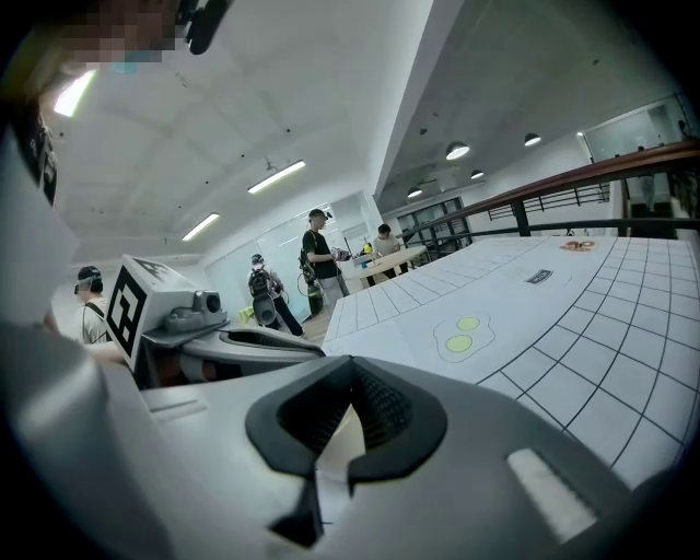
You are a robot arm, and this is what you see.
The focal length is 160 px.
Measured from the camera, is pixel (353, 156) farther than pixel (347, 136)? Answer: Yes
Pixel (228, 155) further away than pixel (210, 273)? Answer: No
Distance of pixel (288, 143) from the lens, in m? Digits only. Answer: 2.7
How far do you reckon pixel (288, 143) is from pixel (210, 273), in m? Digits only. Answer: 4.3
Which is more close to camera, pixel (354, 136) or pixel (254, 137)? Answer: pixel (254, 137)
Quick check: how far is pixel (354, 136) from pixel (347, 136), in m? Digits only. Answer: 0.2
